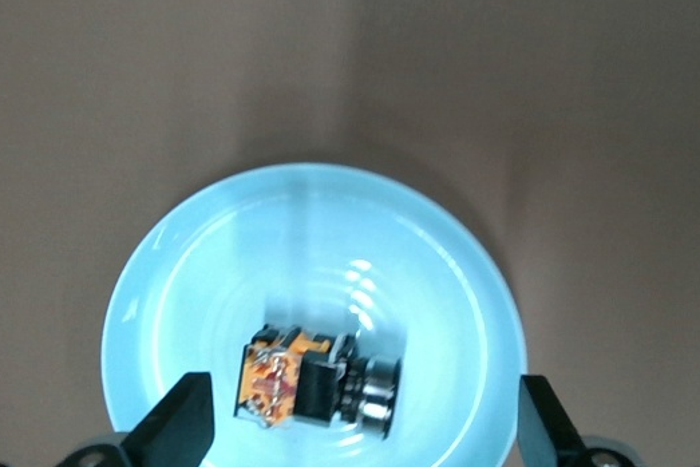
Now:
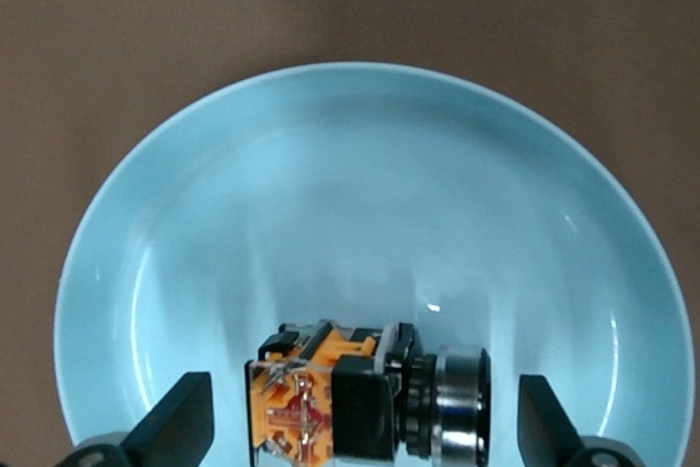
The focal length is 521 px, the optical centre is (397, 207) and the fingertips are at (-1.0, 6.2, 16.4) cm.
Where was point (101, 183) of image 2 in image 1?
[140, 240]
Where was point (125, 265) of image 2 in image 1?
[154, 290]
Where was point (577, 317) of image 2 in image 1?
[463, 344]
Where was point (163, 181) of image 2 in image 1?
[186, 235]
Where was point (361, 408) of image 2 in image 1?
[316, 386]
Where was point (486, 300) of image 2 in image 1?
[406, 327]
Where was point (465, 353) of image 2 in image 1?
[386, 360]
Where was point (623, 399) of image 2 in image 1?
[486, 388]
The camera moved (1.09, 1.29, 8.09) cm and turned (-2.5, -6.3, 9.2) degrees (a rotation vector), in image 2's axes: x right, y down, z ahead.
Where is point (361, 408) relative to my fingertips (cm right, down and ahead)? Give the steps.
Same point in image 1: (316, 386)
Lens distortion: small
Without the rotation = (316, 386) rotated by (2.5, 6.3, -9.2) degrees = (401, 366)
Disparity in y = 366 - 408 = -42 px
Pixels from centre = 366 - 207 = 159 px
Depth = (focal length · move down - pixels from centre · move ahead) / disparity = (521 · 1.29 - 159 · 8.09) / (-42) = (672.09 - 1286.31) / (-42) = -614.22 / (-42) = 14.6 cm
Right of the camera = (x - centre x) · depth / focal length = (361 - 397) · 14.6 / 521 = -1.0 cm
Down from the camera = (y - centre y) · depth / focal length = (408 - 207) · 14.6 / 521 = 5.6 cm
Offset = (right, down, depth) - fingertips = (-1.0, 5.6, 14.6) - (-1.0, 6.2, 16.4) = (0.0, -0.6, -1.8) cm
If I closed now, would that point be between the fingertips? yes
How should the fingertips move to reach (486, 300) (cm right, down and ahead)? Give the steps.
Same point in image 1: (406, 327)
Lens distortion: small
Without the rotation = (406, 327) rotated by (2.5, 6.3, -9.2) degrees = (480, 297)
Disparity in x = 480 - 486 = -6 px, too small to triangulate
Estimated depth ≈ 15.6 cm
Right of the camera = (x - centre x) · depth / focal length = (486 - 397) · 15.6 / 521 = 2.7 cm
Down from the camera = (y - centre y) · depth / focal length = (300 - 207) · 15.6 / 521 = 2.8 cm
Offset = (right, down, depth) - fingertips = (2.7, 2.8, 15.6) - (-1.0, 6.2, 16.4) = (3.7, -3.4, -0.8) cm
If I closed now, would that point be between the fingertips? no
